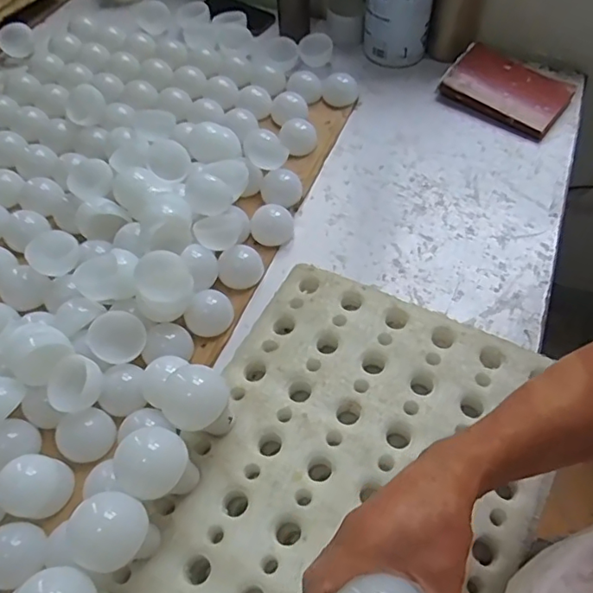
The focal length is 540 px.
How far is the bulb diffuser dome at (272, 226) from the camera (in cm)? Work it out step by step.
Edge pixels: (271, 203), (272, 248)
Actual size ≈ 6.7 cm
Size in pixels = sqrt((272 - 271)^2 + (248 - 203)^2) = 45 px
Depth = focal length * actual size / size in pixels = 540 * 6.7 / 45 = 80.4 cm
